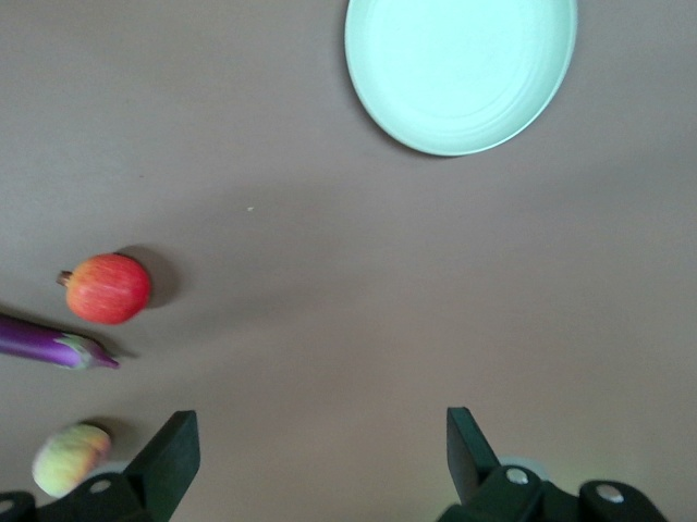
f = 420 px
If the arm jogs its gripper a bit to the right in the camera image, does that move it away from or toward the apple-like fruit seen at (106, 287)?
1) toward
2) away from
2) away from
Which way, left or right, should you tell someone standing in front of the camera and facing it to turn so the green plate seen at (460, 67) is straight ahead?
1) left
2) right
1) left
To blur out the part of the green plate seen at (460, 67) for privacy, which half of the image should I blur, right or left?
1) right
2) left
1) right
